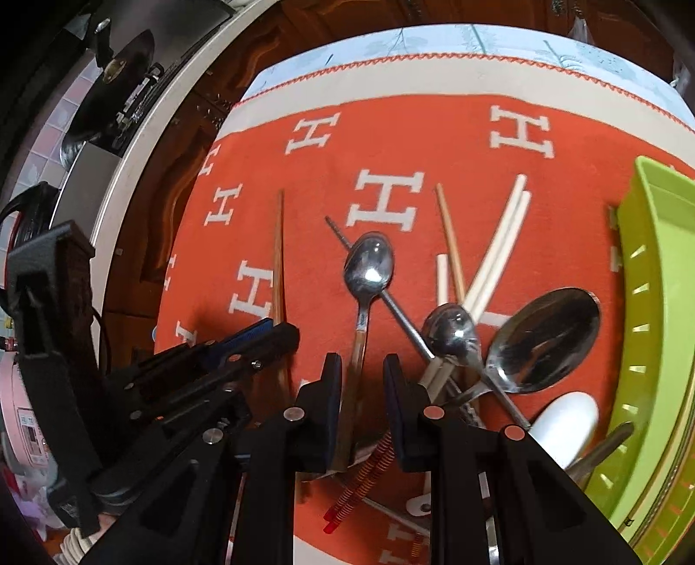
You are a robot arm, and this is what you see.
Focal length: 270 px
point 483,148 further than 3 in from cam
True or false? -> true
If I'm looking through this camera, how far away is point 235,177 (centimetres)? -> Around 23.7 cm.
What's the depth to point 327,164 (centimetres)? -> Estimated at 18.9 cm.
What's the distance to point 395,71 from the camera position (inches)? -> 7.2 in.
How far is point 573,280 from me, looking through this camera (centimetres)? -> Its depth is about 11.3 cm.
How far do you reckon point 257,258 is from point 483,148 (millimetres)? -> About 186 mm.
